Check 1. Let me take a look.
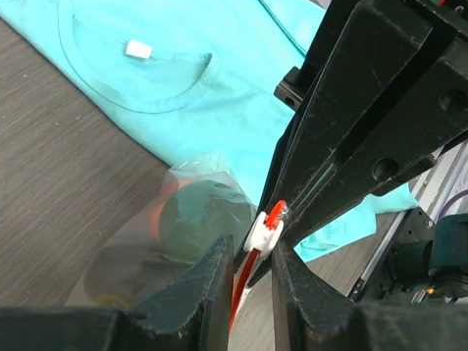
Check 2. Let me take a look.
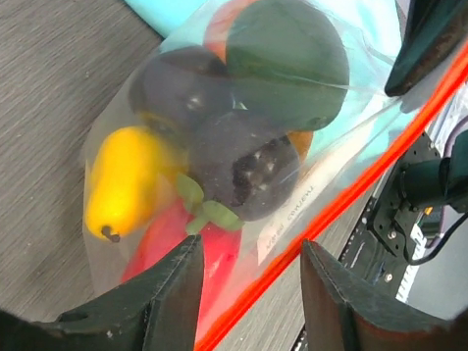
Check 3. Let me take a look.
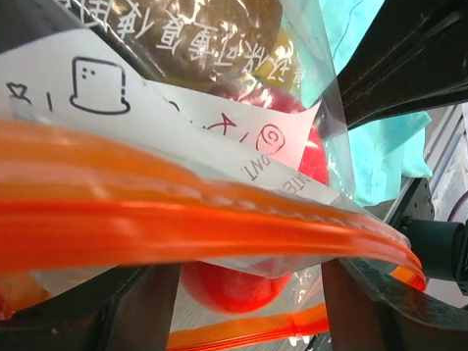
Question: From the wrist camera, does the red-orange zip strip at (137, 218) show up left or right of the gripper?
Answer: left

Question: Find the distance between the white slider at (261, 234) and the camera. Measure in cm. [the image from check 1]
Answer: 15.3

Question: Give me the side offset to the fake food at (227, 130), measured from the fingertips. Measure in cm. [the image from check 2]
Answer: 1.4 left

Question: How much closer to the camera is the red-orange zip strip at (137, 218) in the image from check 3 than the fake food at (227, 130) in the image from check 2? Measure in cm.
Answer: 13.2

